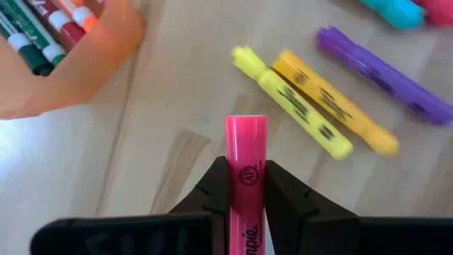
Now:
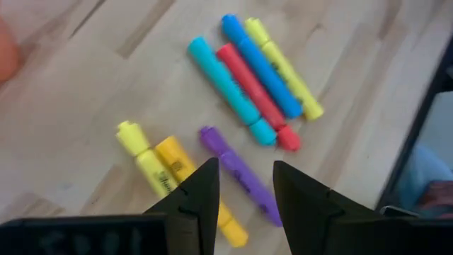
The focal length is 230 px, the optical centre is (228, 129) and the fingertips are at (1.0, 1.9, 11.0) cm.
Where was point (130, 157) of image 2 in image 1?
[252, 80]
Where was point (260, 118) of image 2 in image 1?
out of view
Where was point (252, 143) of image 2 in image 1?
[385, 33]
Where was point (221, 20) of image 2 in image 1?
out of view
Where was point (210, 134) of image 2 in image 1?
[329, 37]
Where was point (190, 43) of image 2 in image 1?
out of view
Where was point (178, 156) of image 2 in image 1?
[298, 70]
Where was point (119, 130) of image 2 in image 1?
[234, 58]
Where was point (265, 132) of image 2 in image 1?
[404, 11]
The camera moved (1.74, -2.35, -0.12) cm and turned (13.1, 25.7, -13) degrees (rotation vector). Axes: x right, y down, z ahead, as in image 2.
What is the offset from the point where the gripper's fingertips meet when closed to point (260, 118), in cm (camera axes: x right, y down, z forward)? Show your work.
Match in image 1: out of view, so can't triangulate
Depth ~ 22.3 cm
Right of the camera = (x - centre x) * depth / focal length = (260 - 228) * 22.3 / 230 = 3.1 cm
Down from the camera = (y - centre y) * depth / focal length = (118 - 129) * 22.3 / 230 = -1.1 cm
From the fingertips = (right, down, depth) - fingertips = (3.1, -1.1, 22.3) - (1.0, 1.9, 11.0) = (2.1, -3.0, 11.3) cm
Would the fingertips close on that exact spot? no
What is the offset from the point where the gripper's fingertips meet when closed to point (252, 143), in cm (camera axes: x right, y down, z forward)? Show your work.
Match in image 1: (385, 33)
Lens distortion: small
With the camera's turn undone = (385, 33) rotated by (-13.1, -25.7, 13) degrees = (267, 120)
Disparity in y = 120 - 143 = -23 px
Pixels from centre = 120 - 129 = -9 px
Depth = (focal length * move down - pixels from centre * move ahead) / disparity = (230 * (-2.35) - (-9) * (-0.12)) / (-23) = (-540.5 - 1.08) / (-23) = -541.58 / (-23) = 23.5 cm
Right of the camera = (x - centre x) * depth / focal length = (252 - 228) * 23.5 / 230 = 2.5 cm
Down from the camera = (y - centre y) * depth / focal length = (143 - 129) * 23.5 / 230 = 1.4 cm
From the fingertips = (right, down, depth) - fingertips = (2.5, 1.4, 23.5) - (1.0, 1.9, 11.0) = (1.5, -0.5, 12.5) cm
Would the fingertips close on that exact spot? no
